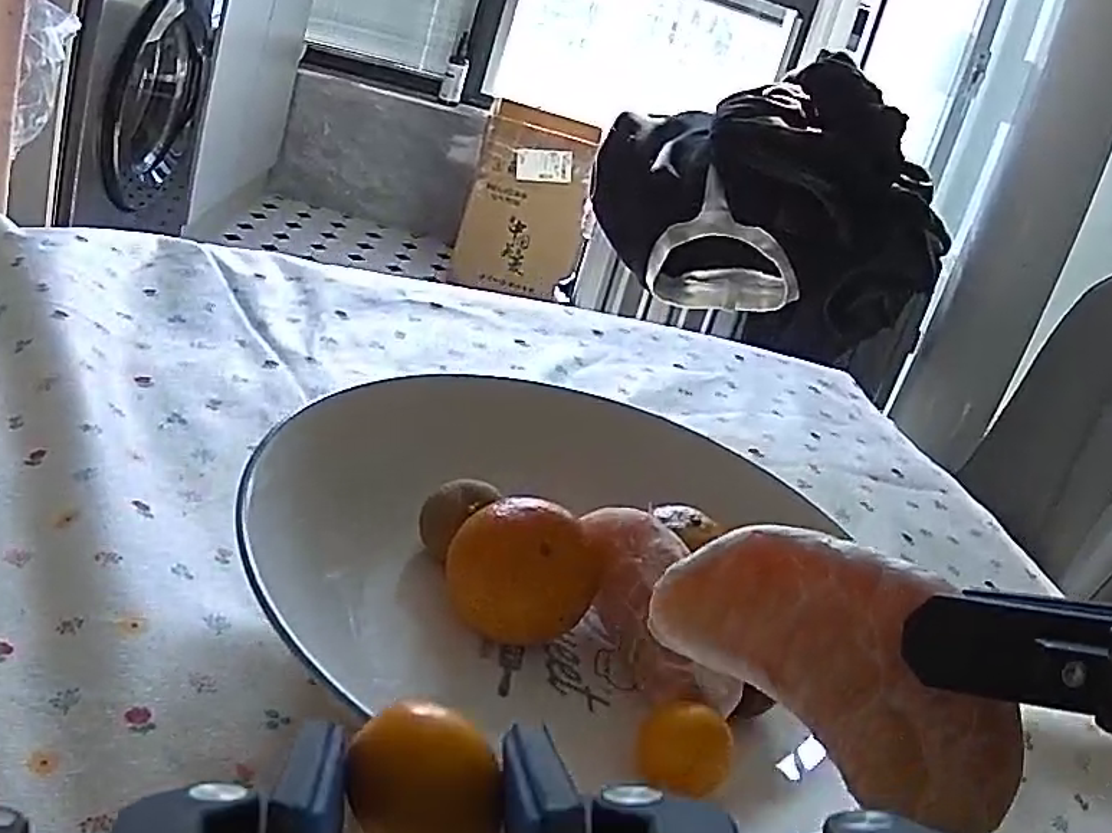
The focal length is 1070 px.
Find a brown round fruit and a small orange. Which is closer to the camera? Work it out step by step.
Brown round fruit: at (459, 498), depth ≈ 32.6 cm
Small orange: at (524, 569), depth ≈ 29.5 cm
Comparison: 29.5 < 32.6
Answer: small orange
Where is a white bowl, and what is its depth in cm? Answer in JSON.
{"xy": [333, 491], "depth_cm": 32.0}
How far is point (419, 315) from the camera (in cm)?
51.5
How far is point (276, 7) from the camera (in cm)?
234.7
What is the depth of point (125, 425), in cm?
36.1
